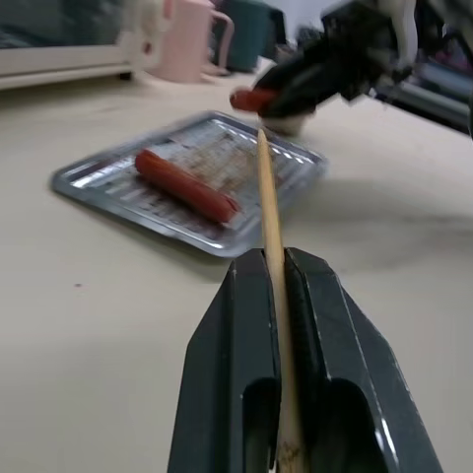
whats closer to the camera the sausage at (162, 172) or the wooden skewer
The wooden skewer.
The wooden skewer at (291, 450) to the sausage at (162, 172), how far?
22.5 cm.
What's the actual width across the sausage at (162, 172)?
1.8 cm.
